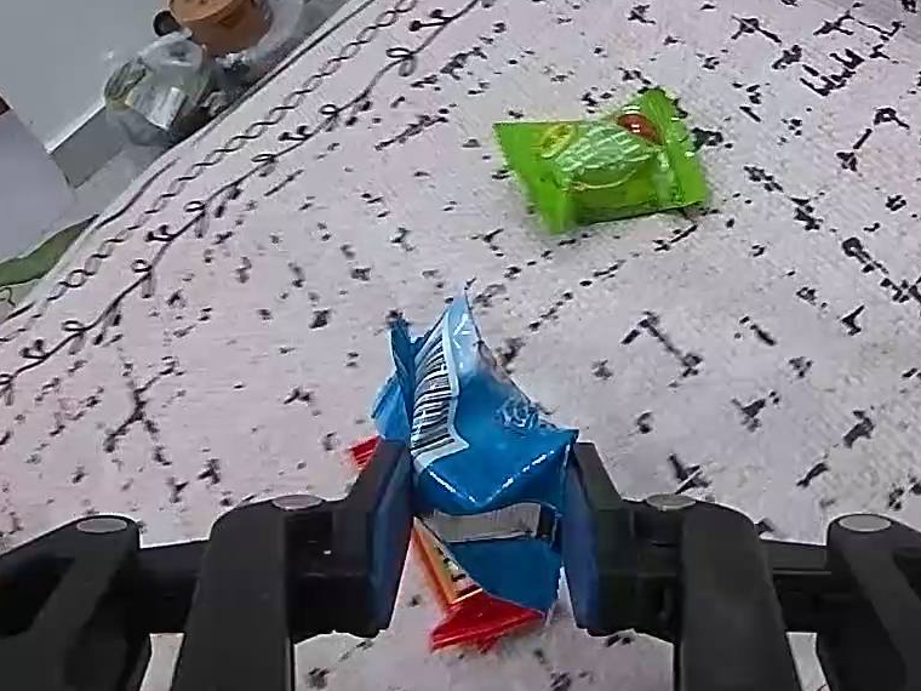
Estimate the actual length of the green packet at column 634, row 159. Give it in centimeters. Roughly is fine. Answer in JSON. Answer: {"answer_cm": 6}
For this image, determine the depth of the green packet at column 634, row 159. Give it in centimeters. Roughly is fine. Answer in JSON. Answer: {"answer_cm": 26}
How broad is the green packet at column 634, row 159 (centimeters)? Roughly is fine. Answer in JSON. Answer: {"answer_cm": 3}
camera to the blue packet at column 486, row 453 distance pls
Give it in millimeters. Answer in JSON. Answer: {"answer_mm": 128}
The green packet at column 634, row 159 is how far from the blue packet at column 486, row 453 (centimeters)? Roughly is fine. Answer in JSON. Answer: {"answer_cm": 15}
